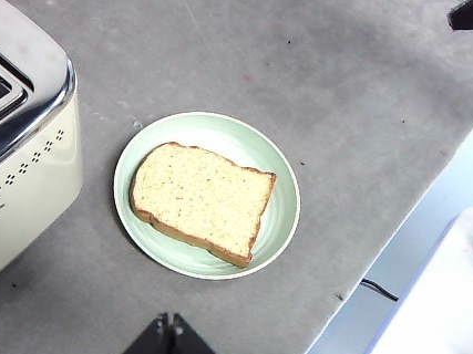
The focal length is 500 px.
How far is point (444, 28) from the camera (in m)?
0.705
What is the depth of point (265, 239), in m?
0.538
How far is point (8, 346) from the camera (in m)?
0.470
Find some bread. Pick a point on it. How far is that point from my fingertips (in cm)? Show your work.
Where the fingertips would meet: at (168, 331), depth ~ 13.3 cm
Bread: at (203, 200), depth ~ 52.1 cm
Ahead = object depth - fingertip depth = 52.1 - 13.3 = 38.8 cm
Right of the fingertips ~ 3.6 cm
Down from the fingertips ~ -5.7 cm
Distance = sqrt(ahead**2 + right**2 + down**2) = sqrt(38.8**2 + 3.6**2 + (-5.7)**2) = 39.4 cm
